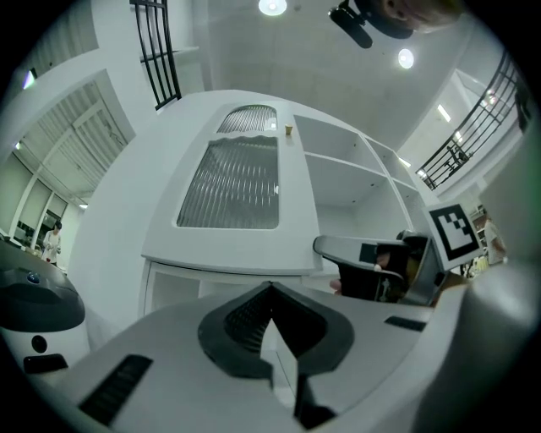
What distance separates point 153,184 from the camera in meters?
0.528

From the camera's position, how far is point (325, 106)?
2.488 meters

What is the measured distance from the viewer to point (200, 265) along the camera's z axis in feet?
0.539

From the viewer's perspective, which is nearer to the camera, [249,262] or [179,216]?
[249,262]

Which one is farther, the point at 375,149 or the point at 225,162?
the point at 375,149

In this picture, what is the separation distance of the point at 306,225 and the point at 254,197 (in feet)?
0.325

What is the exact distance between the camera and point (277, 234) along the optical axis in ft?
0.603

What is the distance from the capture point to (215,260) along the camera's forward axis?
0.166 metres

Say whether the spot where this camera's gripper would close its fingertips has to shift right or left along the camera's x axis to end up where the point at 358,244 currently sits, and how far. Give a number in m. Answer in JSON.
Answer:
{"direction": "right", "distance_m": 0.082}

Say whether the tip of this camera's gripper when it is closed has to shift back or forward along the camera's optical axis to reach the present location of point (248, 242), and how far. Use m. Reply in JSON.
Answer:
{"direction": "forward", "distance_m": 0.066}

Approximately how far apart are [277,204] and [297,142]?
0.552ft

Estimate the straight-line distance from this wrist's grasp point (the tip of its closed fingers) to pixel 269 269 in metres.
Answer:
0.059

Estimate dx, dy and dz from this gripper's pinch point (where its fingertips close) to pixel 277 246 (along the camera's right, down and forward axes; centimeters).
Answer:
(0.4, -1.3, 6.8)

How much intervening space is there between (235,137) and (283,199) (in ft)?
0.702

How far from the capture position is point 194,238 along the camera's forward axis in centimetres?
17.9

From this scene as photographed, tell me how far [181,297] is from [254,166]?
34.2 cm

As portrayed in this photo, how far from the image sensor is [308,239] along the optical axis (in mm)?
181

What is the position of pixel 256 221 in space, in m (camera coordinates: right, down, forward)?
(-0.021, 0.006, 0.203)

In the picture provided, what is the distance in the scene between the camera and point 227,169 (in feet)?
0.799

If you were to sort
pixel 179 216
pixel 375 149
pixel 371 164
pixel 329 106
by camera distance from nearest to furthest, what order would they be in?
pixel 179 216 → pixel 371 164 → pixel 375 149 → pixel 329 106

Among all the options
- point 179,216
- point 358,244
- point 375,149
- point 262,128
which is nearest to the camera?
point 358,244

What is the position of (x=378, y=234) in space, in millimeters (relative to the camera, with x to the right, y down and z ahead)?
(427, 66, 411)

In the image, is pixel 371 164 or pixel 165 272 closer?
pixel 165 272

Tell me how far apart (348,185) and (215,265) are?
507 millimetres

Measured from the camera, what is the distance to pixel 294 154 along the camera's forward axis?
9.83 inches

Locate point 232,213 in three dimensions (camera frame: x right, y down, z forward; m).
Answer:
(-0.060, -0.007, 0.204)

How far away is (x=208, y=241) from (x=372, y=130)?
4738 mm
